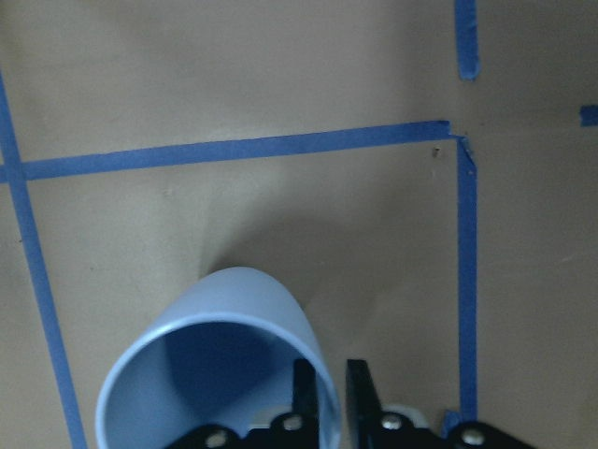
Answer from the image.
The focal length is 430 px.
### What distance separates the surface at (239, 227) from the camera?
About 23.4 cm

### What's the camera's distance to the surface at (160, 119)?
About 22.3 cm

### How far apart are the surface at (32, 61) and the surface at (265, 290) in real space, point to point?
About 16.7 cm

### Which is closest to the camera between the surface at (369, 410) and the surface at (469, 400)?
The surface at (369, 410)

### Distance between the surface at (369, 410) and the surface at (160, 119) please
About 17.3 cm

